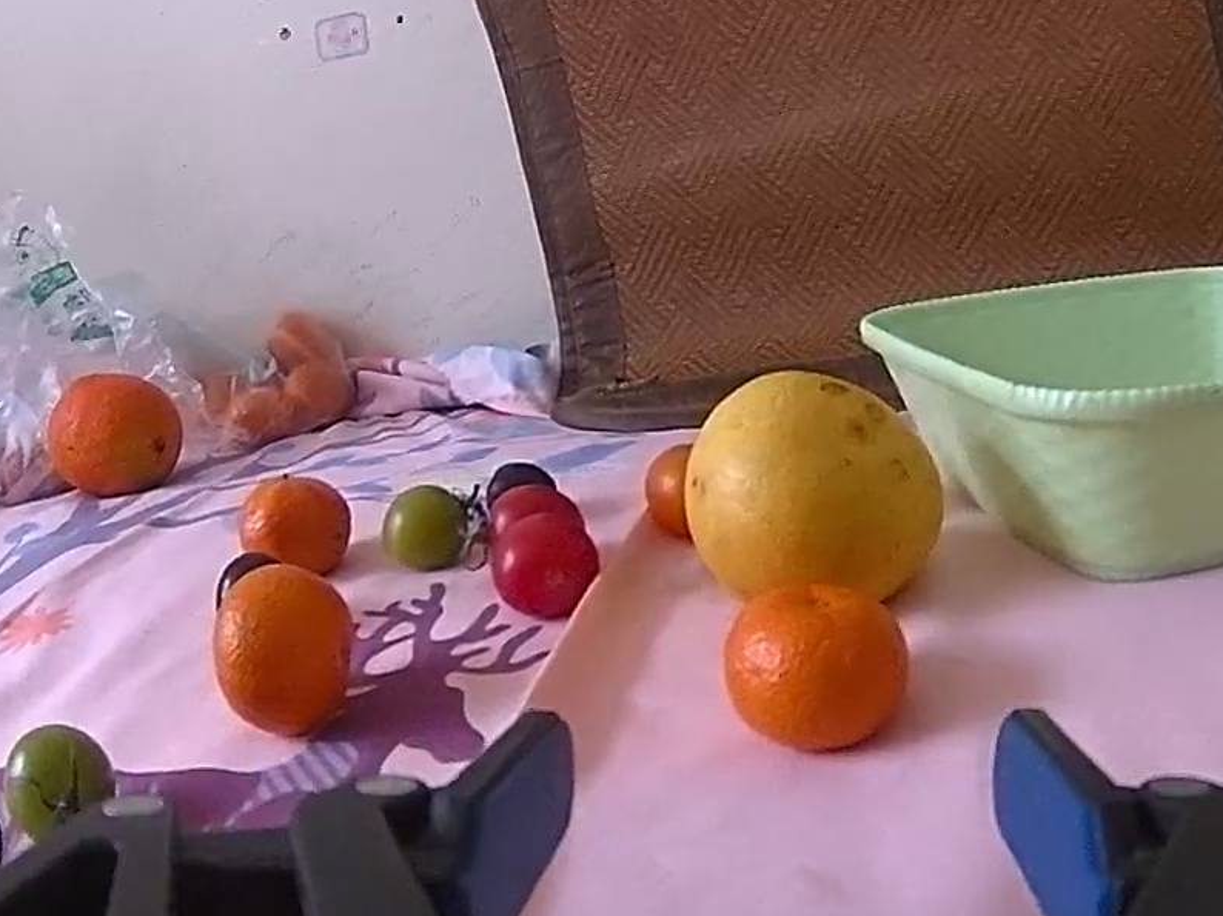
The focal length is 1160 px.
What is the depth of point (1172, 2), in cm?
49.4
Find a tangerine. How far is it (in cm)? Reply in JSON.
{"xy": [817, 665], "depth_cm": 22.6}
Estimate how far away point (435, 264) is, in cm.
62.8
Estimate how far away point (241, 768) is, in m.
0.247
